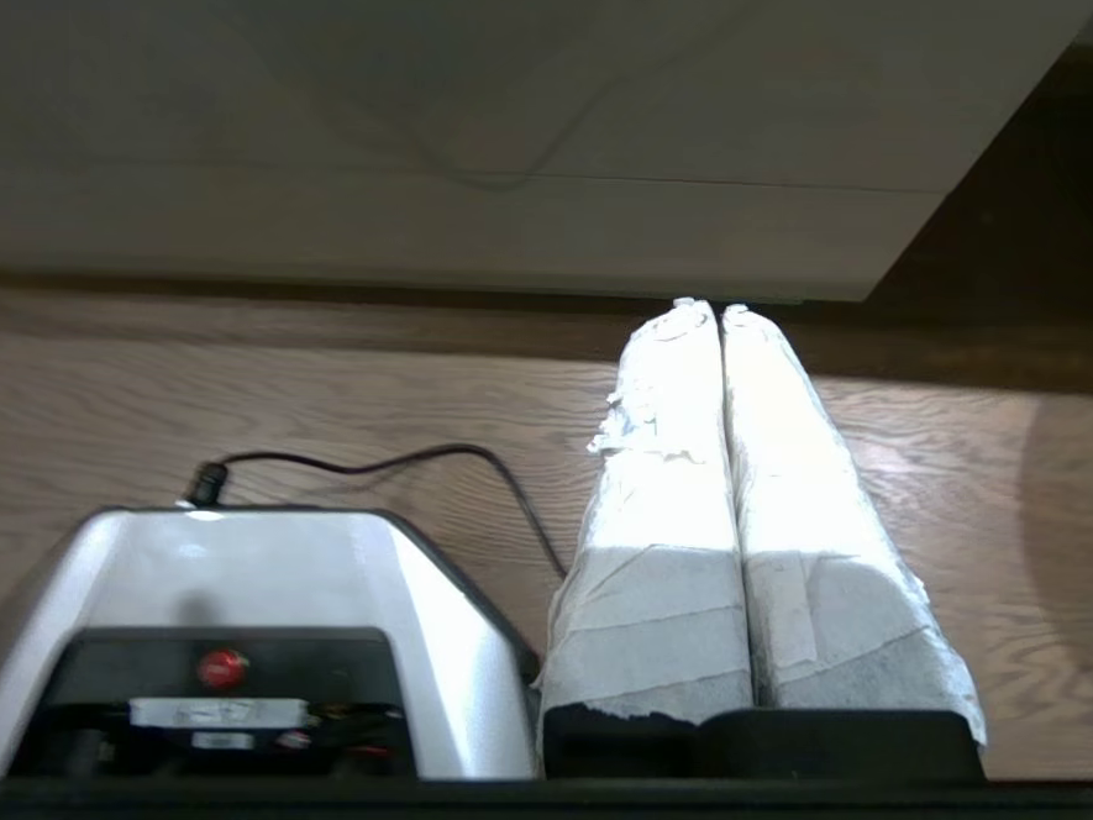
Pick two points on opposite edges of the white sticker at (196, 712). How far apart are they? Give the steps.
Actual size ≈ 13.5 cm
Edge pixels: (130, 712), (305, 714)
Size in pixels = √((305 − 130)² + (714 − 712)²) = 175 px
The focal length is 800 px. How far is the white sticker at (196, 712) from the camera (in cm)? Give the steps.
Depth = focal length × actual size / size in pixels = 800 × 13.5 / 175 = 61.7 cm
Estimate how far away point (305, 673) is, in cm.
61.3
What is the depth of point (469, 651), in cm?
61.6
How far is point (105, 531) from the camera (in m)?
0.639
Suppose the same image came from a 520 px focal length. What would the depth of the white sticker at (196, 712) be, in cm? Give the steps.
Depth = focal length × actual size / size in pixels = 520 × 13.5 / 175 = 40.1 cm
